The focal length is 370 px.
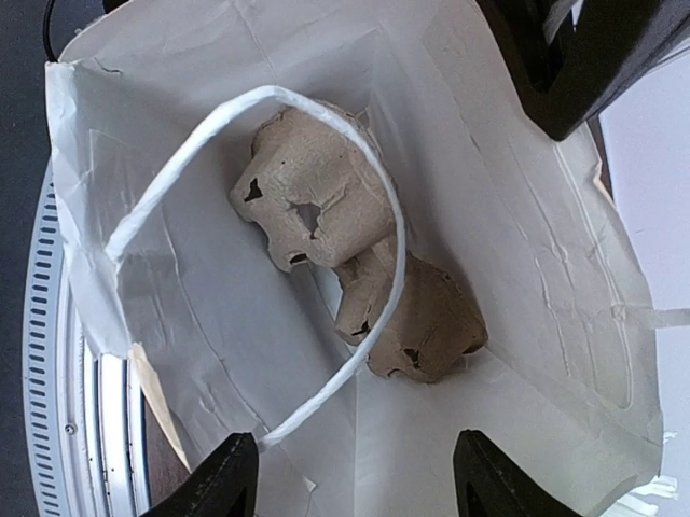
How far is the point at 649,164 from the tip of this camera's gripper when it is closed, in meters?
0.719

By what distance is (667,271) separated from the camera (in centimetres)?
46.2

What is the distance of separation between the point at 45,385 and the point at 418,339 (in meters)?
0.333

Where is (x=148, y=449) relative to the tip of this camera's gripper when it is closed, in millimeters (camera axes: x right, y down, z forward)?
(-190, 125, 179)

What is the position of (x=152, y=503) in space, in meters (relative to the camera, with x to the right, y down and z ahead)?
(-0.191, 0.240, 0.261)

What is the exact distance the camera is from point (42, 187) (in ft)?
0.861

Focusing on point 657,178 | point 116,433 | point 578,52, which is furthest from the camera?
point 657,178

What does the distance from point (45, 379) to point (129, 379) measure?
0.090 metres

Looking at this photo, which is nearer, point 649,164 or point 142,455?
point 142,455

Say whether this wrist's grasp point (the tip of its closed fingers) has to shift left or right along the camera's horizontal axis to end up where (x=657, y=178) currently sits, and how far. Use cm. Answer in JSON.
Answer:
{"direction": "right", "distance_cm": 55.0}

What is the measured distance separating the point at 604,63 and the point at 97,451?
406 mm

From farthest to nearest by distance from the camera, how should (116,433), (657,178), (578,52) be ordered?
1. (657,178)
2. (116,433)
3. (578,52)

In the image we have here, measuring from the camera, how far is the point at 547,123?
0.249 feet

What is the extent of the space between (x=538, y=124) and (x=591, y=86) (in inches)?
1.37

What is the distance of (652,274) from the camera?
19.35 inches

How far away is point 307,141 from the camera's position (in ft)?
0.570

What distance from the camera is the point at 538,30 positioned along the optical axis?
64mm

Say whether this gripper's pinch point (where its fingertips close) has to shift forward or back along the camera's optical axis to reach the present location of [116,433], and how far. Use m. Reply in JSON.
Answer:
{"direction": "forward", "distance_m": 0.170}

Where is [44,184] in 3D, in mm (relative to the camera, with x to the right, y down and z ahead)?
(-296, -69, 263)

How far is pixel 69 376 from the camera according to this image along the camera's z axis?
254 mm

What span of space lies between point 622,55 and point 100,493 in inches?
16.99

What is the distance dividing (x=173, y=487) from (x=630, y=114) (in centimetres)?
91.2

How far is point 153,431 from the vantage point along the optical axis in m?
0.276

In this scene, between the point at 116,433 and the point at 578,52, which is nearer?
the point at 578,52

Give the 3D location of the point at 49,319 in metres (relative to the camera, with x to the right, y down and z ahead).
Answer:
(-0.277, 0.058, 0.253)

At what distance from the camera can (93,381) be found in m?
0.262
